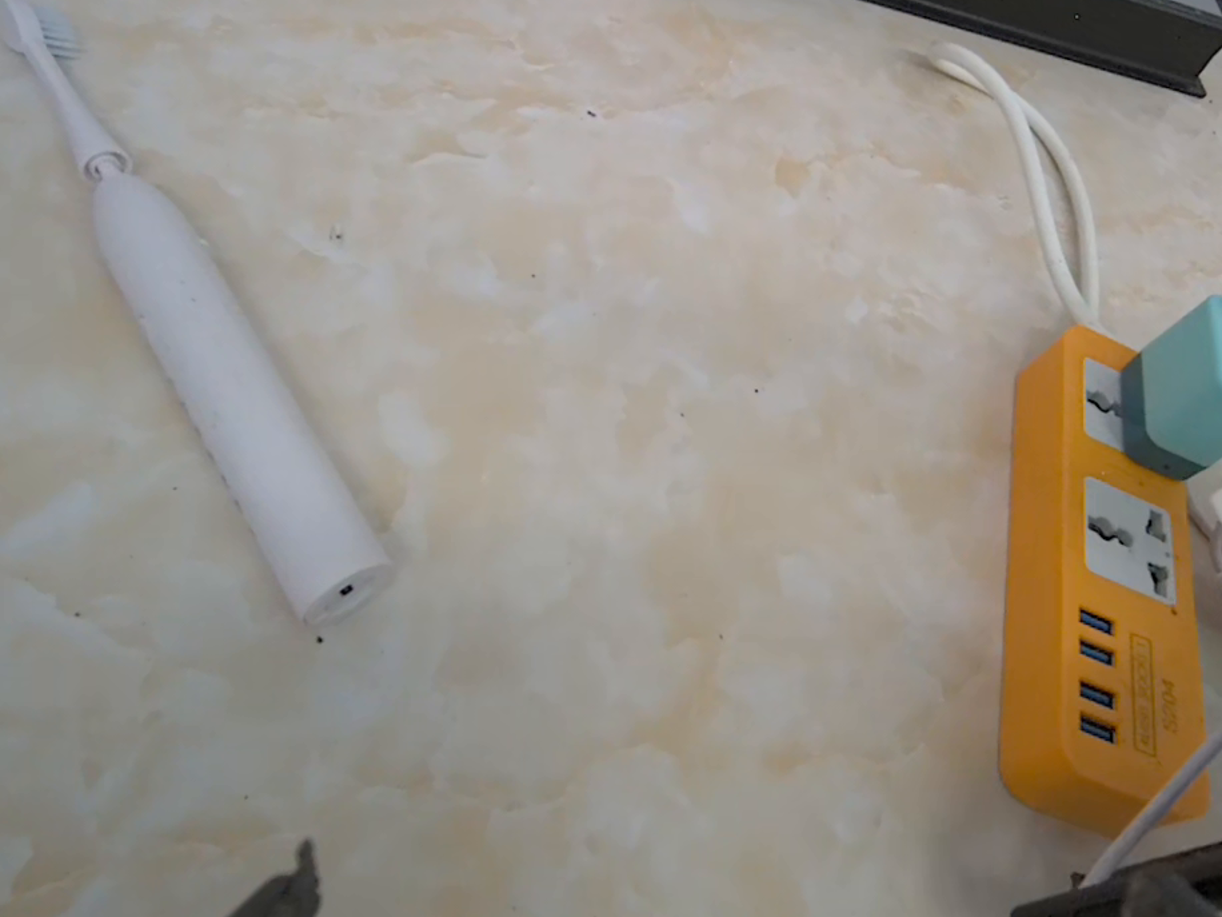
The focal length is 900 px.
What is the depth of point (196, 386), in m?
0.228
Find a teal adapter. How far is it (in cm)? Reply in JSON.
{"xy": [1203, 397], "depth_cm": 28.0}
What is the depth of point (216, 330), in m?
0.235
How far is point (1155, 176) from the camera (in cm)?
45.8
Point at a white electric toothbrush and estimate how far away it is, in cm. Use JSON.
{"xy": [296, 502], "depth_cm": 22.0}
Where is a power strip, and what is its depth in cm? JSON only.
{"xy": [1105, 709], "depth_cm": 25.5}
